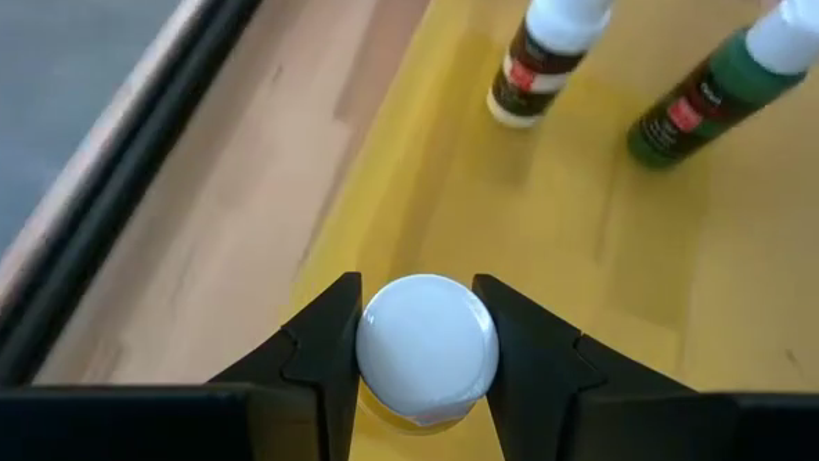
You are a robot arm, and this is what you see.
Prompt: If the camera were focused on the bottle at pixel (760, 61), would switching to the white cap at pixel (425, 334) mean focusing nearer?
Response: Yes.

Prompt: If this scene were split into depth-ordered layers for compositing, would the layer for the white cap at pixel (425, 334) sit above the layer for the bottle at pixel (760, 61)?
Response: Yes.

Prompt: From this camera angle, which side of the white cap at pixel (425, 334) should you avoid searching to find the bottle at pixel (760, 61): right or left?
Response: Left.

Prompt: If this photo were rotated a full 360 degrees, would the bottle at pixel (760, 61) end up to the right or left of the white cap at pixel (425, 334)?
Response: Right.

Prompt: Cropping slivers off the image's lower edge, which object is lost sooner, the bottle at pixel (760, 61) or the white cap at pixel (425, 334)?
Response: The white cap.

